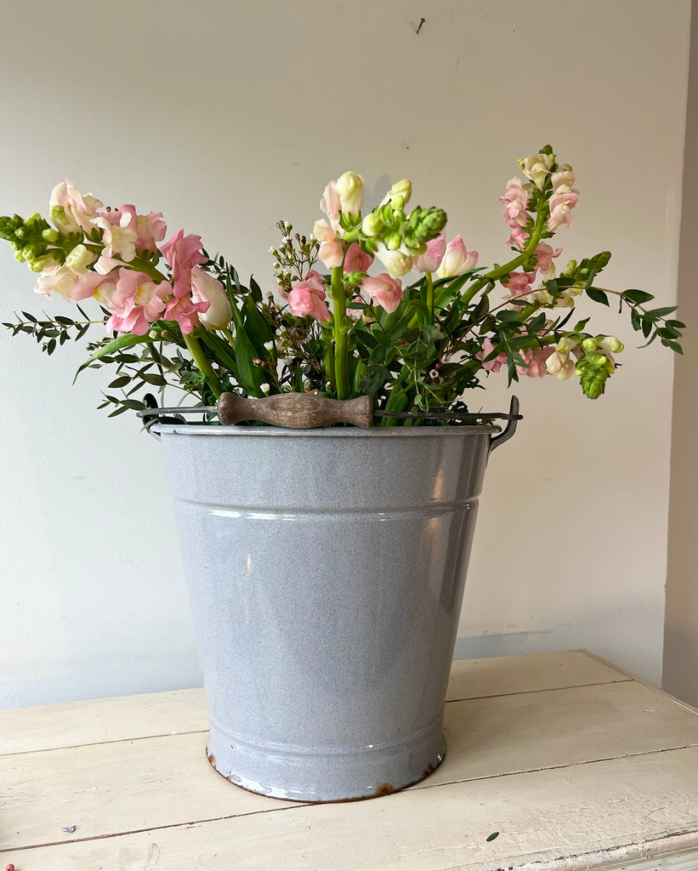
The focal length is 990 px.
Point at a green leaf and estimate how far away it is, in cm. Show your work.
Pixel: (114, 348)
Endpoints: (75, 372), (149, 336)
Size in pixels = √((149 - 75)² + (372 - 336)²) = 82 px
True size ≈ 6.5 cm
Depth = focal length × true size / size in pixels = 990 × 6.5 / 82 = 78.5 cm
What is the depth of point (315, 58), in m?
1.09
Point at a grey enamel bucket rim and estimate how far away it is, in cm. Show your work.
Pixel: (320, 430)
Endpoints: (150, 428), (501, 430)
Size in pixels = √((501 - 150)² + (430 - 428)²) = 351 px
True size ≈ 26.2 cm
Depth = focal length × true size / size in pixels = 990 × 26.2 / 351 = 73.9 cm
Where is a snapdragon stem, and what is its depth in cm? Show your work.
Pixel: (340, 333)
Endpoints: (337, 266), (342, 397)
Size in pixels = √((342 - 337)² + (397 - 266)²) = 131 px
True size ≈ 9.7 cm
Depth = focal length × true size / size in pixels = 990 × 9.7 / 131 = 73.3 cm
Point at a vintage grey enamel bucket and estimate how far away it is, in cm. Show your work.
Pixel: (326, 596)
Endpoints: (324, 800), (326, 429)
Size in pixels = √((326 - 324)² + (800 - 429)²) = 371 px
True size ≈ 29.1 cm
Depth = focal length × true size / size in pixels = 990 × 29.1 / 371 = 77.7 cm
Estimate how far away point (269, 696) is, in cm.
78.1
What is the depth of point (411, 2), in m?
1.11
